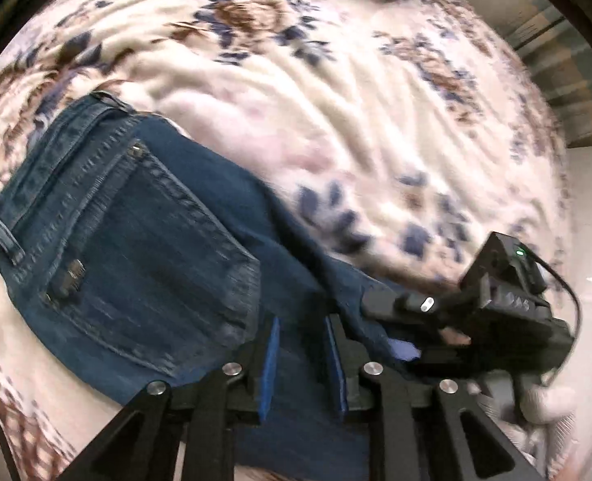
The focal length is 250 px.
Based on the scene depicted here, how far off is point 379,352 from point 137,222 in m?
0.159

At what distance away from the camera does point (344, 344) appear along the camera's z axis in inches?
3.51

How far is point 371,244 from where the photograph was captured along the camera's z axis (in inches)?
7.20

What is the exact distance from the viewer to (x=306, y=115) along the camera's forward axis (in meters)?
0.189

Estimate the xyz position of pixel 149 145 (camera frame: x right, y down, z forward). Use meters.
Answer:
(-0.086, -0.057, 0.121)

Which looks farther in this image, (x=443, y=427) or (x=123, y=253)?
(x=123, y=253)

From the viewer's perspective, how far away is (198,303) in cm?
12.7

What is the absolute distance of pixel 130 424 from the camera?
0.046m

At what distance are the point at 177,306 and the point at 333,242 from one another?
0.373 ft

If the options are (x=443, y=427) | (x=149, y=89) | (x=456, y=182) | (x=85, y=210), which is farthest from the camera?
(x=456, y=182)

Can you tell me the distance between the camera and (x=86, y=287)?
100 millimetres

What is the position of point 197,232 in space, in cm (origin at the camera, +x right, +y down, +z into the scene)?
(-5.3, -0.5, 12.9)

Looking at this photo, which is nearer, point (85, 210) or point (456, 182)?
point (85, 210)

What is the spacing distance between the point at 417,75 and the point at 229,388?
0.374m

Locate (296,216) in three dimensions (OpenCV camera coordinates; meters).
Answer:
(0.001, -0.016, 0.172)

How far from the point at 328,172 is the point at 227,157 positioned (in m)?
0.076

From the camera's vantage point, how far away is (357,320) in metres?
0.136

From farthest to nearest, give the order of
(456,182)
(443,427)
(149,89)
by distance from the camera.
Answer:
(456,182), (149,89), (443,427)

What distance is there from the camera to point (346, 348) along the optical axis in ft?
0.284

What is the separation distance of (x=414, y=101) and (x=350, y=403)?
302 millimetres

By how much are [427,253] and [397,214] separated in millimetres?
44

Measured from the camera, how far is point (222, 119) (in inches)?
6.64

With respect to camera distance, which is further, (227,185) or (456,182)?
(456,182)
